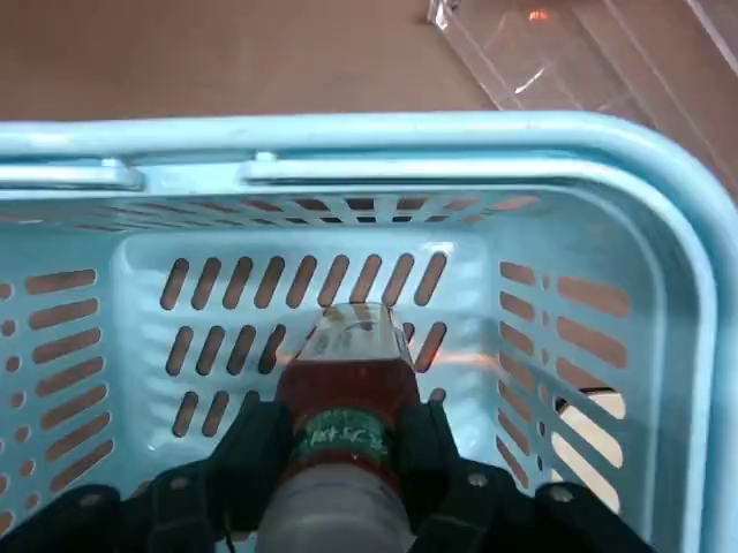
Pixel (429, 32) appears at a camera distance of 28.3 centimetres.
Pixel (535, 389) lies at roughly 23.7 centimetres from the camera.
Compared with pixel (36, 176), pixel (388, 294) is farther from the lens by 17.8 centimetres.
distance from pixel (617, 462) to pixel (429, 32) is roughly 26.2 centimetres
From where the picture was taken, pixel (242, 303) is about 30.6 centimetres away.
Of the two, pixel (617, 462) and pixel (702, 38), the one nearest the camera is pixel (617, 462).
